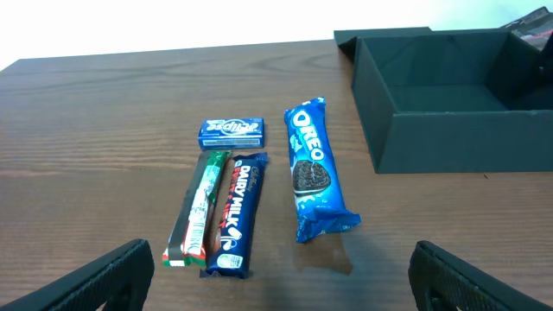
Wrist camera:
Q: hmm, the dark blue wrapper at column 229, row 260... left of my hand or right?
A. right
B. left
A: B.
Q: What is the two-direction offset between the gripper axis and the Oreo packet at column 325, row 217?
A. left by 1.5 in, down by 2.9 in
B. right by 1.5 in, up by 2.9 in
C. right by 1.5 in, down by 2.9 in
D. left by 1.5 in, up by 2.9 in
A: C.
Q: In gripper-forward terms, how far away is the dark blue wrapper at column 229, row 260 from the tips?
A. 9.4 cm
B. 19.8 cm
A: A.
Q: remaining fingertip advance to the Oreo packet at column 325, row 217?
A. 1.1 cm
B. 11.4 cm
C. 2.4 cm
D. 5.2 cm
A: B.
